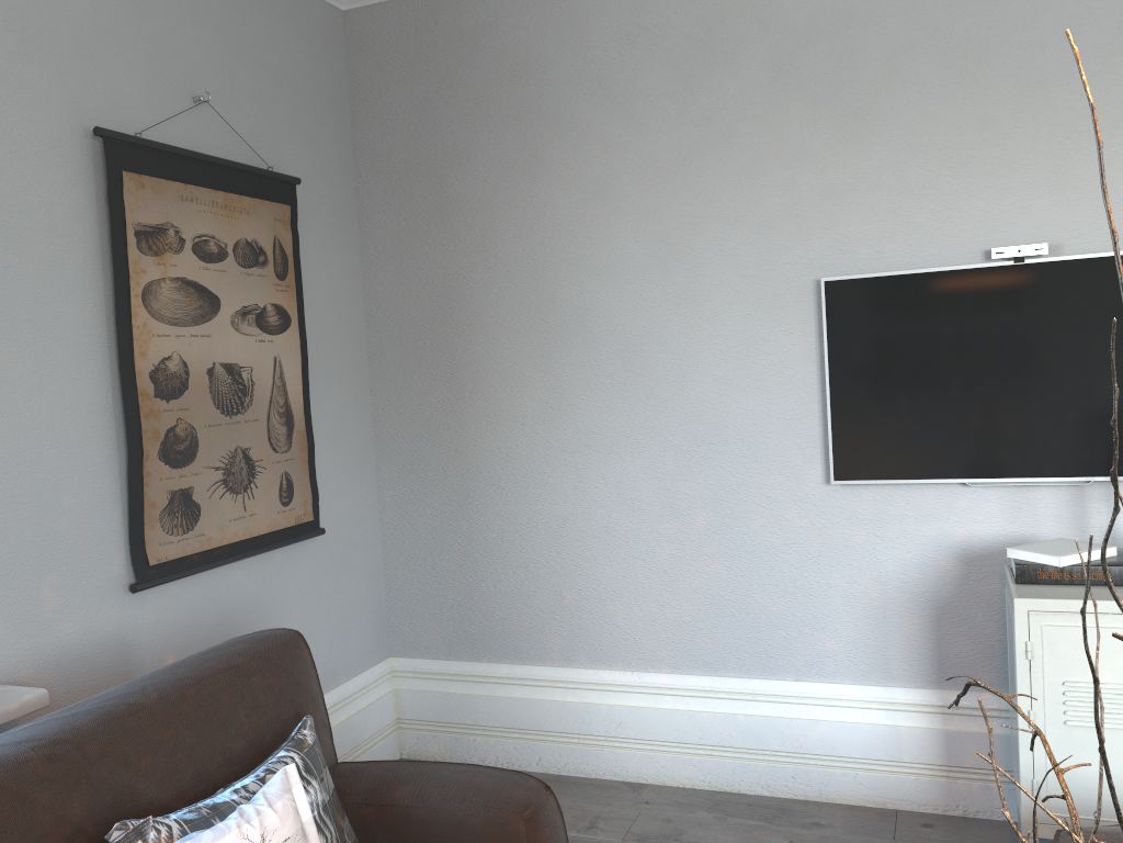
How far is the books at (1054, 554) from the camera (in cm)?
245.5
